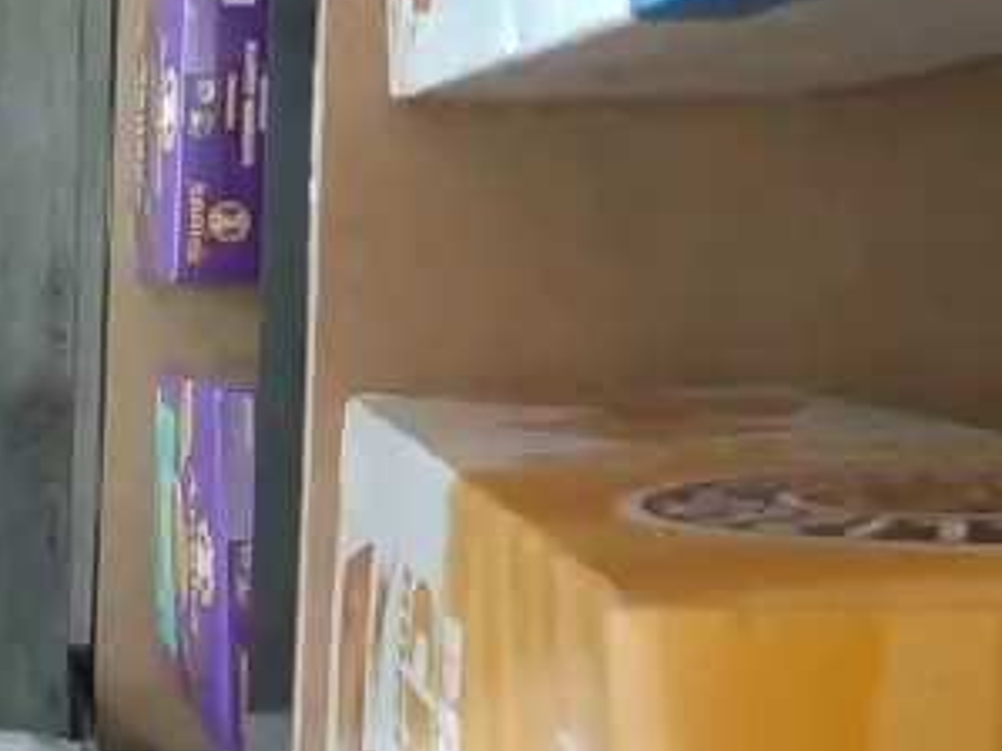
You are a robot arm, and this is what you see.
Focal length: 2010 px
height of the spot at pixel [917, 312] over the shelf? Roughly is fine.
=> 0 mm
